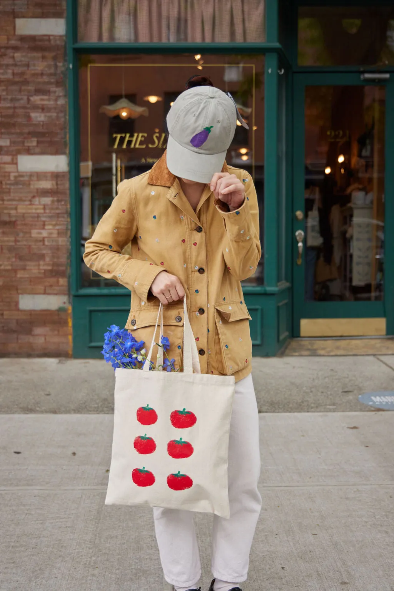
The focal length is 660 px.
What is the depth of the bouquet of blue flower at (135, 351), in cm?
225.2
